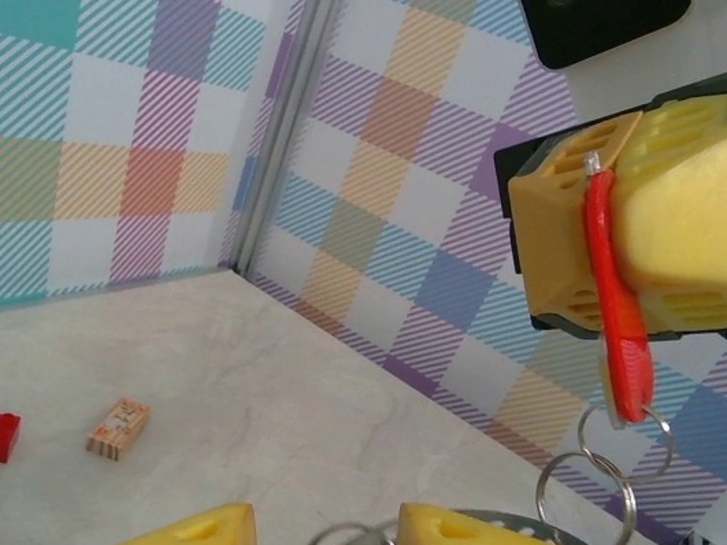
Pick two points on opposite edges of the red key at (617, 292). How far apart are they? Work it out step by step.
Actual size ≈ 5.4 cm
Edges: (594, 155), (639, 421)
Size in pixels = √((639 − 594)² + (421 − 155)²) = 270 px
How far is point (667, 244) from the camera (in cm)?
9.6
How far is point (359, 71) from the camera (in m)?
0.754
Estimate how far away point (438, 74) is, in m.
0.701
